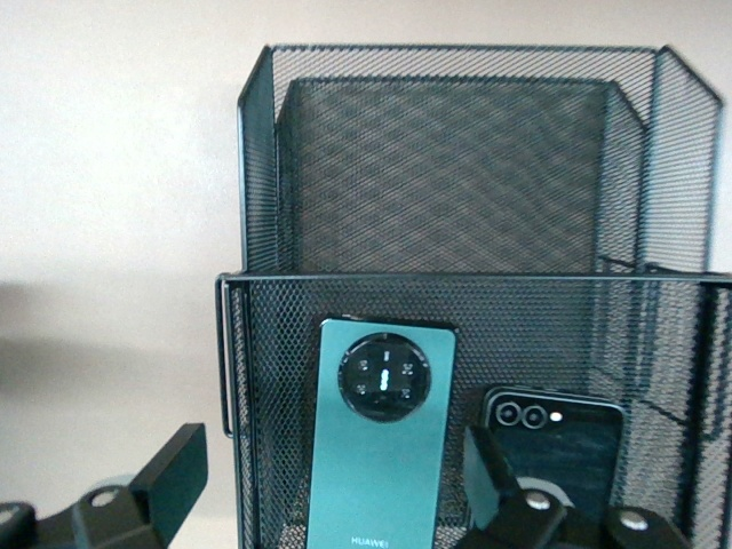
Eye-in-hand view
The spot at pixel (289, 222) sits 35 centimeters from the camera.
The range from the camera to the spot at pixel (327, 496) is 24 centimeters.
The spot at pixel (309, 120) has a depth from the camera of 34 centimeters.
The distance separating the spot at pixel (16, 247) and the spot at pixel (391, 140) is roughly 32 centimeters.
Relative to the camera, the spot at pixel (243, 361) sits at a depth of 23 centimeters.
